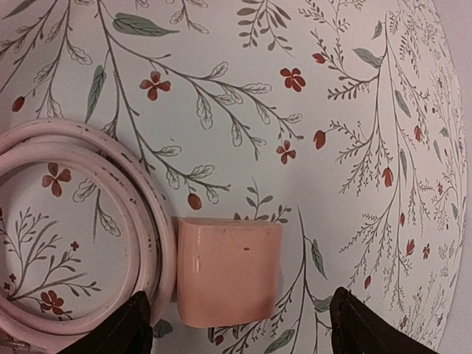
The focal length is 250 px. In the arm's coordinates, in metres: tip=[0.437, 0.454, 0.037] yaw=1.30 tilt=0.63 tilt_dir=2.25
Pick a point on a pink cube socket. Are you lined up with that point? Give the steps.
Pink cube socket: pixel (228, 261)
Spot straight below the gripper: (239, 304)
Error right in the picture ≈ -0.005 m
Error up in the picture ≈ 0.021 m
Picture right, in the arm's axes = (cos(yaw), sin(yaw)) = (cos(1.30), sin(1.30)) = (0.267, 0.964)
Picture up, in the arm's axes = (-sin(yaw), cos(yaw)) = (-0.964, 0.267)
Move = error right × picture right + error up × picture up = -0.005 × (0.267, 0.964) + 0.021 × (-0.964, 0.267) = (-0.022, 0.001) m
Goal = tip + move = (0.437, 0.454) + (-0.022, 0.001) = (0.415, 0.455) m
Distance to move = √((-0.022)² + 0.001²) = 0.022 m
Lined up (within 0.02 m)? 0.022 ≥ 0.02, so no
